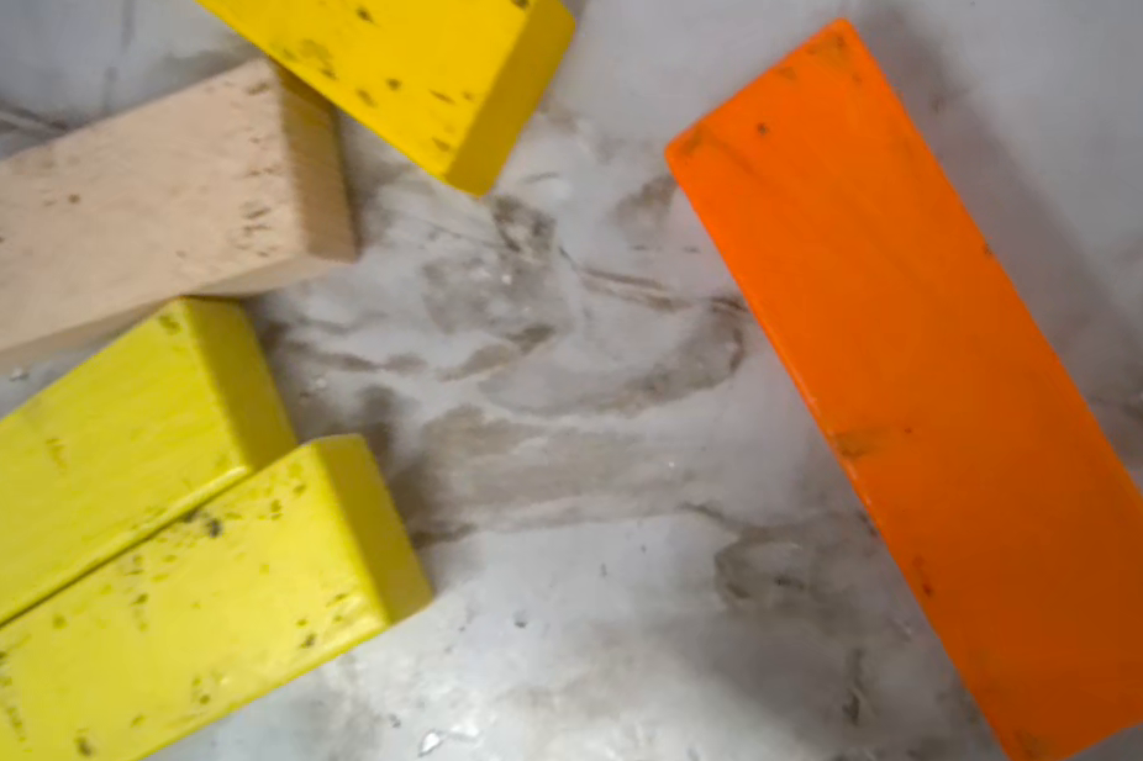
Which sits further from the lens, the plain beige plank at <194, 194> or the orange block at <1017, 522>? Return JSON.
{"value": "plain beige plank"}
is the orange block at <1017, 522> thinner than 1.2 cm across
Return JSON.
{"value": false}
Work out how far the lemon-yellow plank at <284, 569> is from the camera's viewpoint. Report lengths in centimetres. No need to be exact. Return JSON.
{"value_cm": 13}
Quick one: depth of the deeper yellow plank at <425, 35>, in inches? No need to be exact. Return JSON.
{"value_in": 5}
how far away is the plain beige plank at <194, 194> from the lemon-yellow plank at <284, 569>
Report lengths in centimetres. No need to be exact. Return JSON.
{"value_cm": 6}
